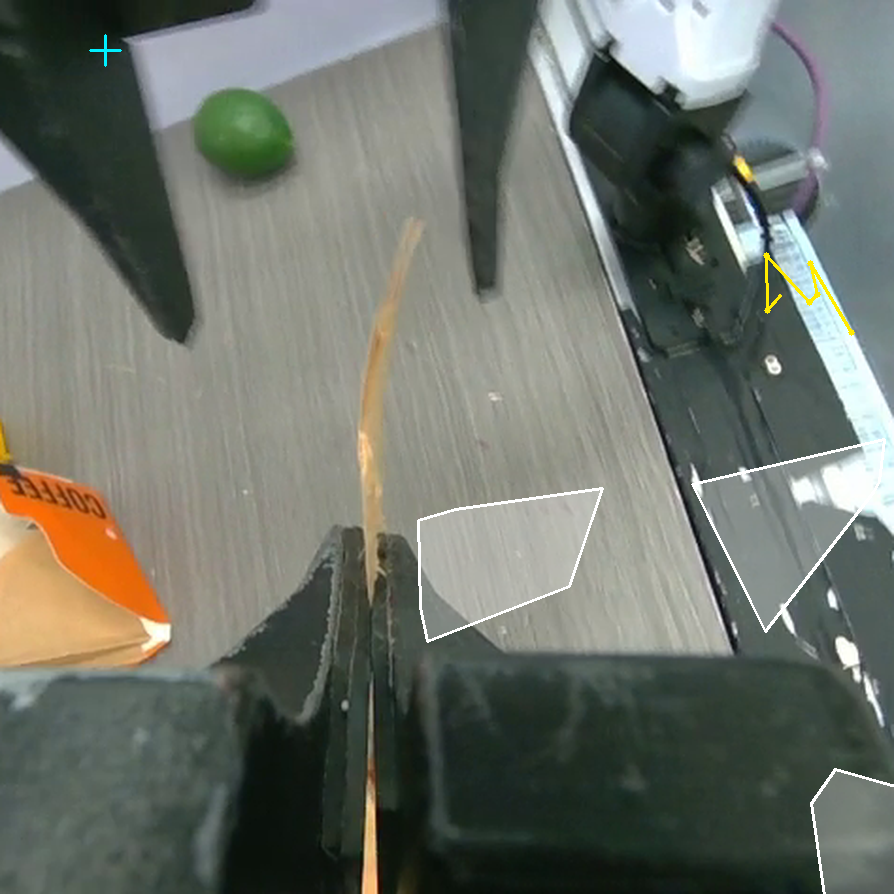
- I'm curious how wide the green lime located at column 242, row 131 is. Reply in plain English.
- Something like 3.2 inches.
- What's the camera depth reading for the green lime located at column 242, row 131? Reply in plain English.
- Looks like 23.3 inches.
